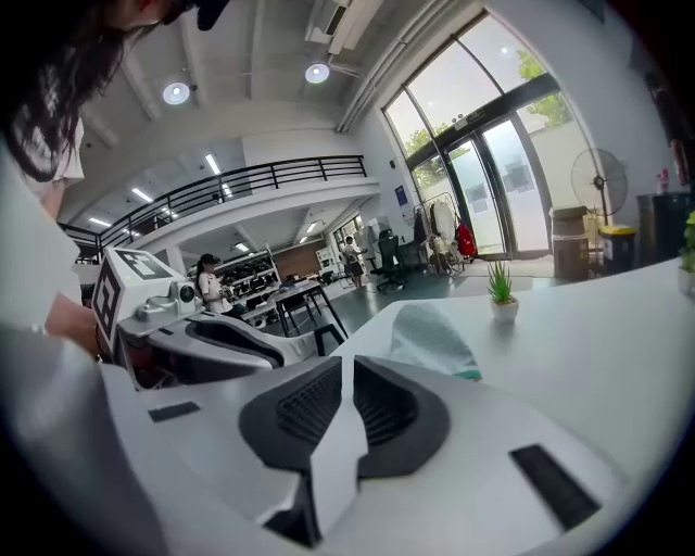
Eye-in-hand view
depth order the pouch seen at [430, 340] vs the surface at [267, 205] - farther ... surface at [267, 205]
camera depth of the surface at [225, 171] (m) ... 3.24
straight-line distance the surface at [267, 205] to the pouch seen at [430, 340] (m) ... 3.81
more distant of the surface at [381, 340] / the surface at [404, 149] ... surface at [404, 149]
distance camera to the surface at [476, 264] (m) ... 2.72
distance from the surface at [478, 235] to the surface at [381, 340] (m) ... 3.52
